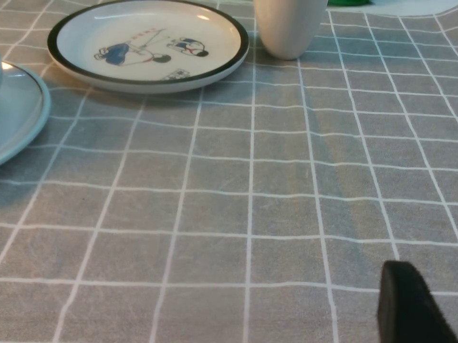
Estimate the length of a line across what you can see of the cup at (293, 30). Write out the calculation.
Actual size ≈ 6.2 cm
Edge pixels: (258, 30), (317, 30)
Size in the image = 317 - 258 = 59 px
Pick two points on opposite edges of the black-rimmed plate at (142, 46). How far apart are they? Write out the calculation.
Actual size ≈ 18.4 cm
Edge pixels: (48, 46), (248, 46)
Size in the image = 248 - 48 = 200 px
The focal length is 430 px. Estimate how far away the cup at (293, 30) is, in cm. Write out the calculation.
Depth = focal length * actual size / size in the image = 430 * 6.2 / 59 = 45.2 cm
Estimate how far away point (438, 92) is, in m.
0.449
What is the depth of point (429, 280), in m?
0.273
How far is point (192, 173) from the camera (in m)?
0.324
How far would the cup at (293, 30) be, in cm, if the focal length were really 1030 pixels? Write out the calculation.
Depth = focal length * actual size / size in the image = 1030 * 6.2 / 59 = 108.2 cm
